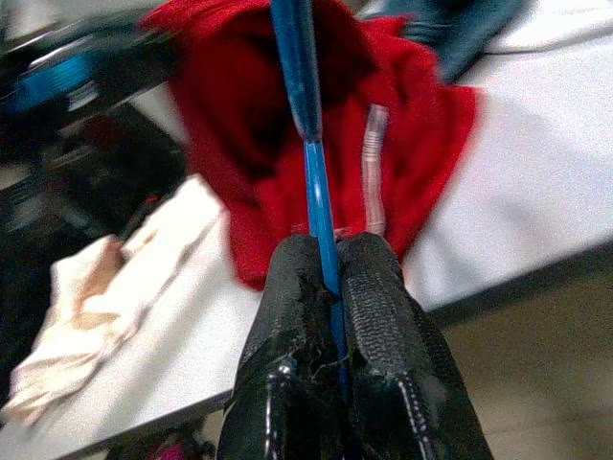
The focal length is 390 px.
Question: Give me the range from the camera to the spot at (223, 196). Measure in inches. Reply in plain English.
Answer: Seen from the camera, the spot at (223, 196) lies at a depth of 10.0 in.

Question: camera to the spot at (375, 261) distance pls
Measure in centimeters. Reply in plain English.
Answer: From where the picture was taken, the spot at (375, 261) is about 7.5 cm away.

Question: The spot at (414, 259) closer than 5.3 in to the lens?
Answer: no

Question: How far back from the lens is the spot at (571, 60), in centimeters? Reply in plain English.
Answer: The depth of the spot at (571, 60) is 20.9 cm.

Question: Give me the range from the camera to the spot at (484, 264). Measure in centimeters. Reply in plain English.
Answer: The spot at (484, 264) has a depth from the camera of 16.9 cm.

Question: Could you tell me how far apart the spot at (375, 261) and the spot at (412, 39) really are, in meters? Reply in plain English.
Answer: The spot at (375, 261) and the spot at (412, 39) sit about 0.270 m from each other.

